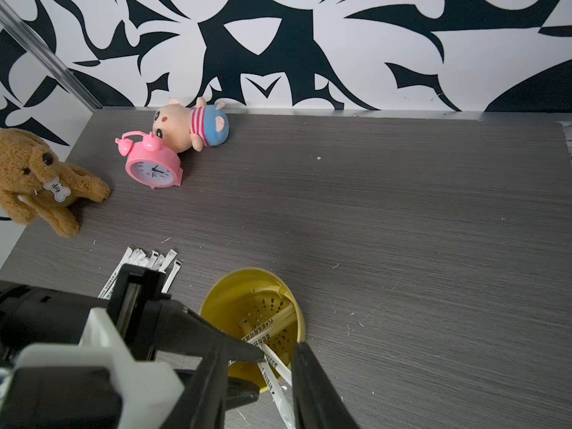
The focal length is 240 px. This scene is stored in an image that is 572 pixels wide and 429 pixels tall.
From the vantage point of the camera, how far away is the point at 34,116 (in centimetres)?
58.6

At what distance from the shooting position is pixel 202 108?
19.88 inches

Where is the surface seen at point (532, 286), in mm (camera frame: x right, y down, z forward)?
(338, 93, 369)

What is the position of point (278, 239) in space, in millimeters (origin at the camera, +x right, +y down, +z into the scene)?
(-17, 44, 448)

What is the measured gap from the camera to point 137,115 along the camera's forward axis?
2.129 feet

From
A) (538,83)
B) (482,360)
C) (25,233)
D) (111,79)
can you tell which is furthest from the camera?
(111,79)

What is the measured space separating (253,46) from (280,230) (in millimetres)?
345

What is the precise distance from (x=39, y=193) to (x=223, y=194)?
374 millimetres

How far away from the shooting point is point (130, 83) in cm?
62.5

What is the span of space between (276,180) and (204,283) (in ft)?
0.773

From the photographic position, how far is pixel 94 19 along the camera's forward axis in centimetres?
49.3

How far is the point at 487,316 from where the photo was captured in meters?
0.361

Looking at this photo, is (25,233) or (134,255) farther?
(25,233)

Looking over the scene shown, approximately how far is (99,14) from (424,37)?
637 millimetres

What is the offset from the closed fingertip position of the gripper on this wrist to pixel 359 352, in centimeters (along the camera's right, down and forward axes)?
(11.3, 13.7, 26.8)

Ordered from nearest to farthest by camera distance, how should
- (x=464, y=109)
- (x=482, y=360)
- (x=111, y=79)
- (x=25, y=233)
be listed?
(x=482, y=360) → (x=464, y=109) → (x=25, y=233) → (x=111, y=79)

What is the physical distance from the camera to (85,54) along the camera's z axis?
0.573 meters

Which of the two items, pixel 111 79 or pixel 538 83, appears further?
pixel 111 79

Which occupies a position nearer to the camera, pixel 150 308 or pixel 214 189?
pixel 150 308

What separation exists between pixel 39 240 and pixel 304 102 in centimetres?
71.6

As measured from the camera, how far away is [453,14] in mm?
378

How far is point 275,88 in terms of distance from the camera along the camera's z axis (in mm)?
542

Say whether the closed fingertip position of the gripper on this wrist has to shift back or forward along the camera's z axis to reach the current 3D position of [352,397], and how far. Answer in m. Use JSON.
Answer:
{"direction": "forward", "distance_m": 0.247}

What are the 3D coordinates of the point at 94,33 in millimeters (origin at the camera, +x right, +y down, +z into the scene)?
(-449, -394, 521)

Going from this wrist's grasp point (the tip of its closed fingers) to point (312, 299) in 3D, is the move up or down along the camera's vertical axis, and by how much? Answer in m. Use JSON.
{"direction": "down", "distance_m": 0.078}

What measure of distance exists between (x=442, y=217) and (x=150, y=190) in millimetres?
590

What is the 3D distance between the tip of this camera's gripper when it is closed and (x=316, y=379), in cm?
2.9
